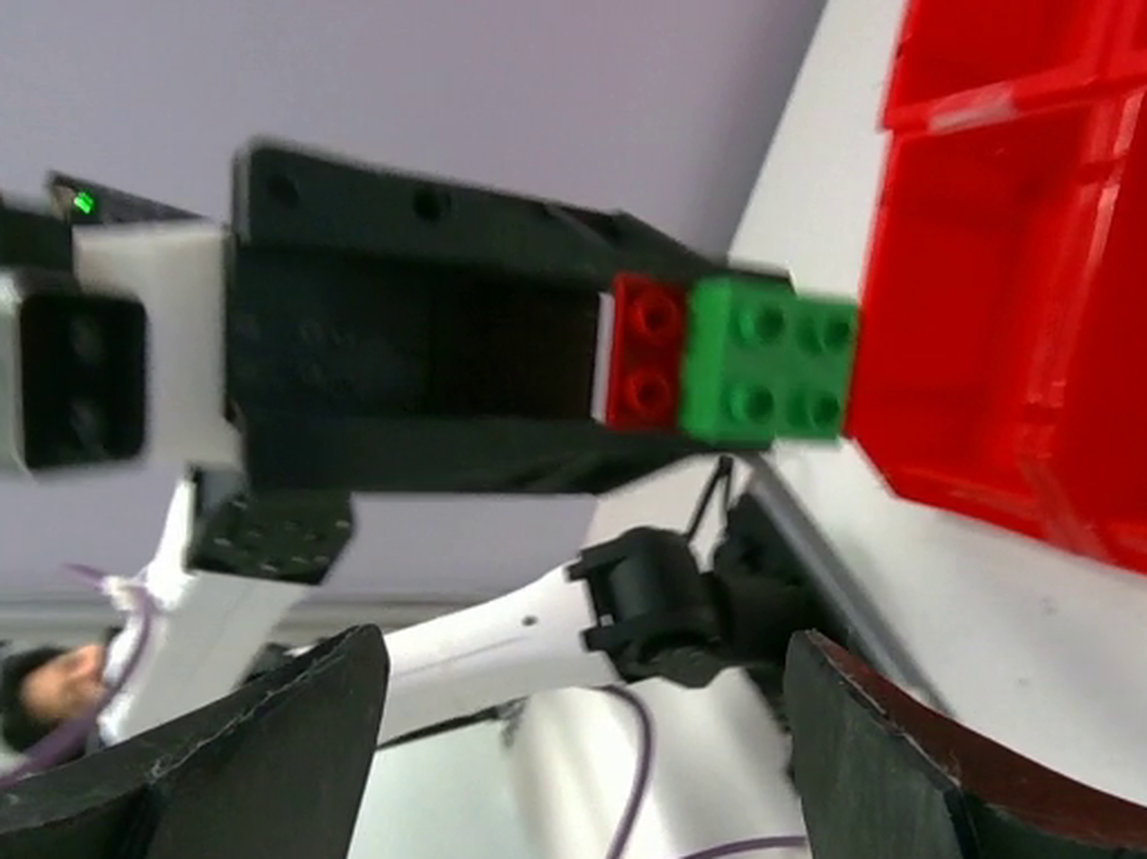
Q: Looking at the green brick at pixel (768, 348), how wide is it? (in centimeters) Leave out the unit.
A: 3.5
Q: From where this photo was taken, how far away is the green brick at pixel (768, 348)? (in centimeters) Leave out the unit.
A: 17.9
